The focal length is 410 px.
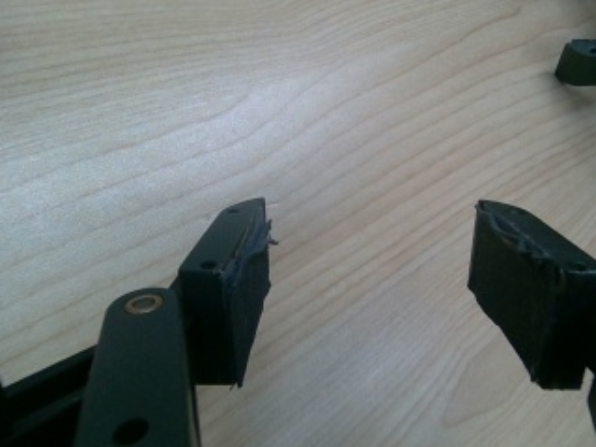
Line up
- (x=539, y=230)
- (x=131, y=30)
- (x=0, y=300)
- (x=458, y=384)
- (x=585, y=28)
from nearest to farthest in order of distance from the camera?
(x=539, y=230)
(x=0, y=300)
(x=131, y=30)
(x=458, y=384)
(x=585, y=28)

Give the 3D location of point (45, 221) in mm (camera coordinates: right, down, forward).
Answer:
(-63, 0, 107)

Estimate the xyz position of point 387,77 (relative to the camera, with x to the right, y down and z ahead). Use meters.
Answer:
(0.035, -0.057, 0.155)

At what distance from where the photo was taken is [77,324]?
4.15 inches

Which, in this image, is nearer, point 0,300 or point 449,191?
point 0,300

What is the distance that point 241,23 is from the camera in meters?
0.14

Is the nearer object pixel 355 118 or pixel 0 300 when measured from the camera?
pixel 0 300

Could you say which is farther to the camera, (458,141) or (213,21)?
(458,141)

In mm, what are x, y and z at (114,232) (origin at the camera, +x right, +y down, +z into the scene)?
(-48, 2, 112)

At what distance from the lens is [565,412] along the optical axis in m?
0.16

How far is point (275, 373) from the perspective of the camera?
12.1 cm

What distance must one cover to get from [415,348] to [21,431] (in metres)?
0.11

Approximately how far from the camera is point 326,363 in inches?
4.98

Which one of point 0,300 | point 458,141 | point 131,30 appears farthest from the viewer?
point 458,141

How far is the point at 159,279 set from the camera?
0.374 ft

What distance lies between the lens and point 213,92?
5.06 inches

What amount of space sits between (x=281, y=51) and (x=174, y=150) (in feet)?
0.17

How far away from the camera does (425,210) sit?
151 millimetres

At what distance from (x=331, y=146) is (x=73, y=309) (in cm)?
9.0

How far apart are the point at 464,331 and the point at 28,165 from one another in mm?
148

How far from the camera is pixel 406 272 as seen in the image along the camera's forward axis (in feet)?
0.47

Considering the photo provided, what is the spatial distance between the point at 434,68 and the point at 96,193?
136mm

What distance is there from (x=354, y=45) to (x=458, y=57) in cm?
5.4
